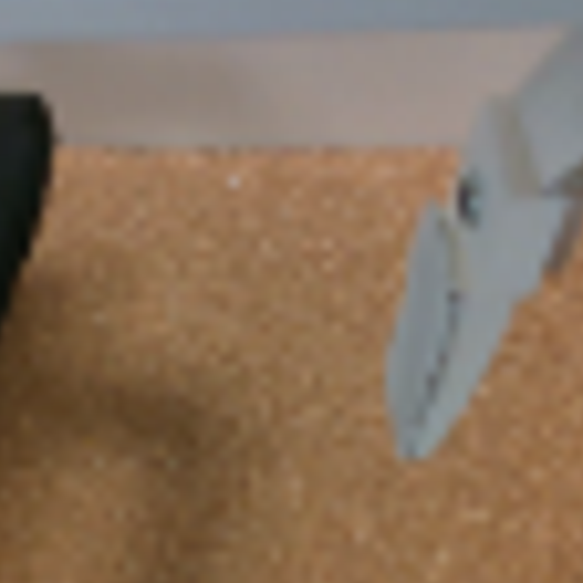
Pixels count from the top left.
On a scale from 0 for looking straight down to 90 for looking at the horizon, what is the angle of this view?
42 degrees
